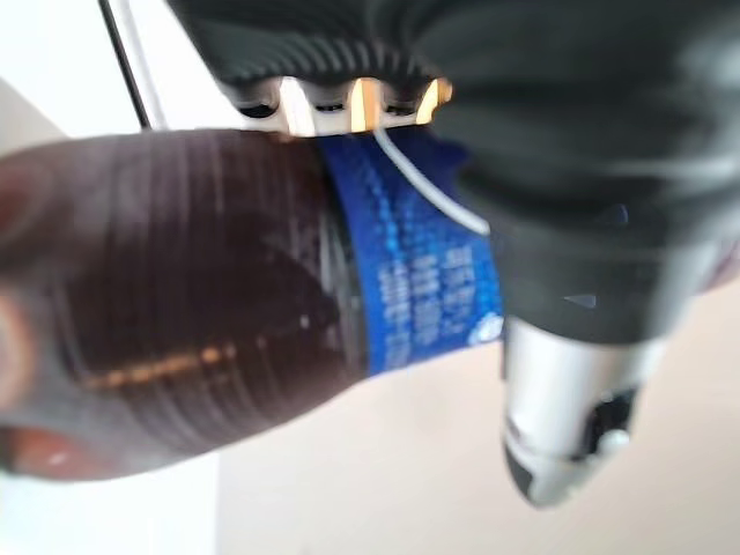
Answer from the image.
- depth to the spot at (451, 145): 3.7 in.
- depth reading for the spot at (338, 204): 3.5 in.
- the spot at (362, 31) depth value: 2.6 in.
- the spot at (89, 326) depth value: 2.7 in.
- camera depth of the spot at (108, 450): 3.1 in.
